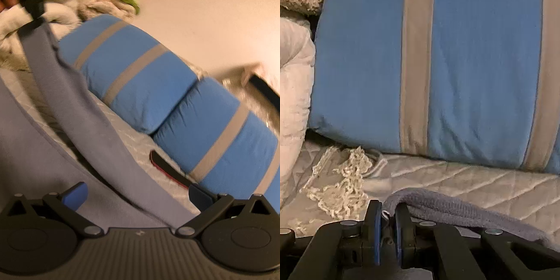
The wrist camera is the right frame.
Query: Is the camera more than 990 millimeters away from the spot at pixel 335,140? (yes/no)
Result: no
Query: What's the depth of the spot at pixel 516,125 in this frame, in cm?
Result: ~44.9 centimeters
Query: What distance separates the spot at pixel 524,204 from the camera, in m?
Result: ~0.424 meters
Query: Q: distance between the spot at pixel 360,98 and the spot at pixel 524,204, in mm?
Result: ~302 millimeters
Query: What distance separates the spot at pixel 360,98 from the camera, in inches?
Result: ~18.8 inches
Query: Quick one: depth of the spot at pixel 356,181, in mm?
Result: ~456 millimeters
